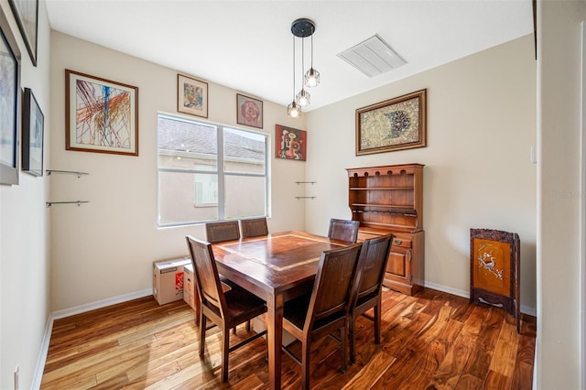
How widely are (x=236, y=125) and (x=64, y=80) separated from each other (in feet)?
6.57

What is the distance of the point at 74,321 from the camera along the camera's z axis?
2.35m

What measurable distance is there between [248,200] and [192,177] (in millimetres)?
1024

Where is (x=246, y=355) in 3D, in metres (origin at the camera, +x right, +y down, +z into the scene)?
(-0.37, 1.28, 1.89)

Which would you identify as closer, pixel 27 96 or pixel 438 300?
pixel 27 96

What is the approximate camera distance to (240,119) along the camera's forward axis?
386 centimetres

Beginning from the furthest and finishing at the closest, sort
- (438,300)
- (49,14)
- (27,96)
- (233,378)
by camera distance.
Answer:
1. (438,300)
2. (49,14)
3. (233,378)
4. (27,96)

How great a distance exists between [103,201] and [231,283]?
180 cm

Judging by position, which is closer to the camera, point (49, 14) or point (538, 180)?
point (538, 180)

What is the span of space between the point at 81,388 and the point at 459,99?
176 inches

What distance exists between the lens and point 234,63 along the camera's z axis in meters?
3.01

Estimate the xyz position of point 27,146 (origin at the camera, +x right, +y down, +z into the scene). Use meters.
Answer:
(-1.45, -0.26, 1.29)

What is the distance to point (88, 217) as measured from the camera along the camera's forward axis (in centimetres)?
257

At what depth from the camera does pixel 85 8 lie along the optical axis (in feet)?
6.93

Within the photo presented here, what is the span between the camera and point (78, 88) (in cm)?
251

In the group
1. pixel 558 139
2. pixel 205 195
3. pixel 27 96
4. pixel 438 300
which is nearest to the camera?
pixel 558 139

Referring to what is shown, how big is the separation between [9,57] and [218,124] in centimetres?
271

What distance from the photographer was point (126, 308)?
2.61m

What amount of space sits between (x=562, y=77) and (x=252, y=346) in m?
2.50

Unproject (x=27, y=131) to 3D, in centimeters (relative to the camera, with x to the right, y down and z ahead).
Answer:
(-145, -35, 130)

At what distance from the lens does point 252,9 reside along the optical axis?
2.11 meters

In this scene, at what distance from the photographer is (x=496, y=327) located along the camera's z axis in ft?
7.37

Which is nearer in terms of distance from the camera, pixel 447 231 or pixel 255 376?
pixel 255 376
